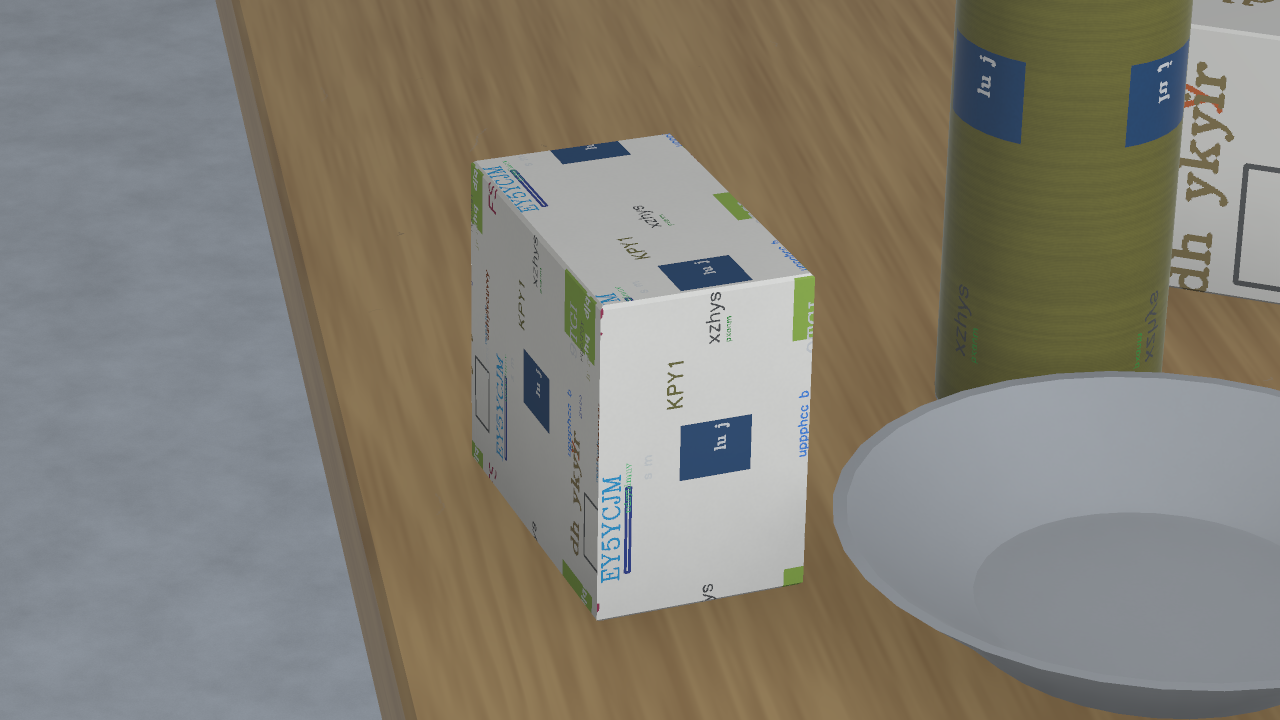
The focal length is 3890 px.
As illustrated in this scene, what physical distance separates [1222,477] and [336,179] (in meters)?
0.279

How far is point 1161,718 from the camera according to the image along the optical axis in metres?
0.802

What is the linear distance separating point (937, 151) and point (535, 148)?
0.110 meters

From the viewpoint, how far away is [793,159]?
1.058 metres

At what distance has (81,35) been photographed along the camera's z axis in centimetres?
319.1

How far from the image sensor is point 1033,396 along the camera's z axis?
88.5cm

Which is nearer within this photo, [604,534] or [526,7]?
[604,534]

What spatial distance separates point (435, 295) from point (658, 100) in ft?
0.463

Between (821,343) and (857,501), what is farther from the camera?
(821,343)

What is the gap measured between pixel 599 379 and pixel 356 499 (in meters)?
0.099

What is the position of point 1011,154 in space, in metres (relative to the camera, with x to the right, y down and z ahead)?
(0.083, -0.046, 0.873)

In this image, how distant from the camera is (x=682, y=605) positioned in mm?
841

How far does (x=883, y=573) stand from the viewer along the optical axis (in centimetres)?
81.1

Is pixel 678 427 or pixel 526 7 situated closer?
pixel 678 427

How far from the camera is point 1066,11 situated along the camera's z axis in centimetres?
85.3

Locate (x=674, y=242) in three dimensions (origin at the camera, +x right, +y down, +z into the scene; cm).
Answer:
(0.7, -2.5, 82.9)

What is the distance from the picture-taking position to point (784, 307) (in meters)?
0.817
